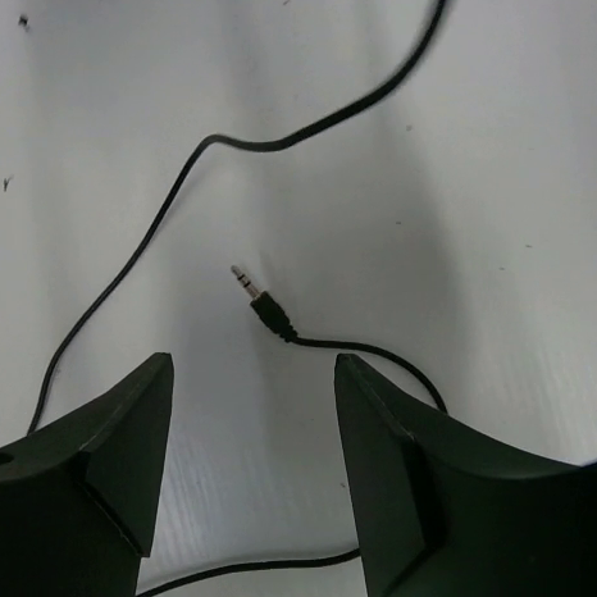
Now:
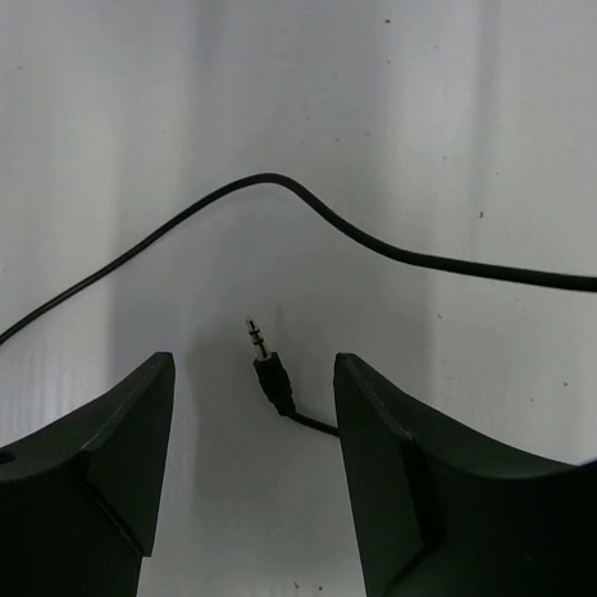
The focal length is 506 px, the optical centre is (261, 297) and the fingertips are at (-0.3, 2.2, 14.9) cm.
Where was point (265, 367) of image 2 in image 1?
[258, 305]
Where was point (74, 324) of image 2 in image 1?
[115, 319]
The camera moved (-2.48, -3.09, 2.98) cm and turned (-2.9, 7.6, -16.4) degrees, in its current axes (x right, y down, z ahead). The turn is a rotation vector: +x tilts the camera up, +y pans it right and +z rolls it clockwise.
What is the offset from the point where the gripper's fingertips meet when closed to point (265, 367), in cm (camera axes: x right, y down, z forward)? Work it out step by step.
In image 1: (258, 305)
Lens distortion: small
Without the rotation = (258, 305) rotated by (2.9, -7.6, 16.4) degrees = (193, 269)
Parallax in y = 269 - 367 = -98 px
Pixels from centre = 269 - 297 = -28 px
Depth = (focal length × move down - pixels from centre × move ahead) / parallax = (506 × (-3.09) - (-28) × 2.98) / (-98) = (-1563.54 - (-83.44)) / (-98) = -1480.1 / (-98) = 15.1 cm
Right of the camera = (x - centre x) × depth / focal length = (265 - 261) × 15.1 / 506 = 0.1 cm
Down from the camera = (y - centre y) × depth / focal length = (367 - 297) × 15.1 / 506 = 2.1 cm
Offset = (right, down, depth) - fingertips = (0.1, 2.1, 15.1) - (-0.3, 2.2, 14.9) = (0.4, -0.1, 0.2) cm
Would the fingertips close on that exact spot? yes
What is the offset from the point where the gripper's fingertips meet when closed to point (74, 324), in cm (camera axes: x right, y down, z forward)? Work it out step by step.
In image 1: (115, 319)
Lens distortion: small
Without the rotation = (115, 319) rotated by (2.9, -7.6, 16.4) degrees = (43, 240)
Parallax in y = 240 - 324 = -84 px
Pixels from centre = 240 - 297 = -57 px
Depth = (focal length × move down - pixels from centre × move ahead) / parallax = (506 × (-3.09) - (-57) × 2.98) / (-84) = (-1563.54 - (-169.86)) / (-84) = -1393.68 / (-84) = 16.6 cm
Right of the camera = (x - centre x) × depth / focal length = (74 - 261) × 16.6 / 506 = -6.1 cm
Down from the camera = (y - centre y) × depth / focal length = (324 - 297) × 16.6 / 506 = 0.9 cm
Offset = (right, down, depth) - fingertips = (-6.1, 0.9, 16.6) - (-0.3, 2.2, 14.9) = (-5.8, -1.3, 1.7) cm
Would the fingertips close on that exact spot? no
